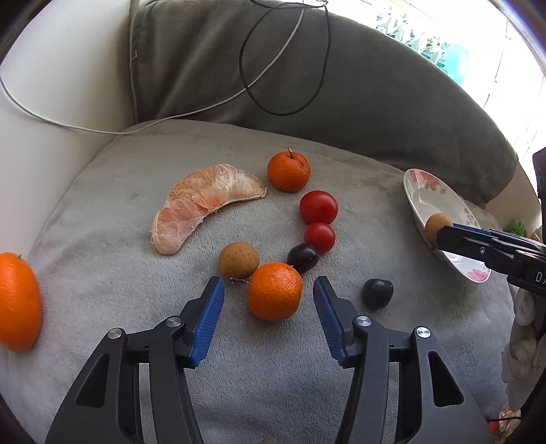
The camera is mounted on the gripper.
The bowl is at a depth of 22.7cm.
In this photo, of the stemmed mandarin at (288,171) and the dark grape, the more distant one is the stemmed mandarin.
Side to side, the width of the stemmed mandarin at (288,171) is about 4.1cm.
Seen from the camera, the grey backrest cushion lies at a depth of 22.1cm.
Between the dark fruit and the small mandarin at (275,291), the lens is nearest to the small mandarin.
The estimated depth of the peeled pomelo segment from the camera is 15.1cm.
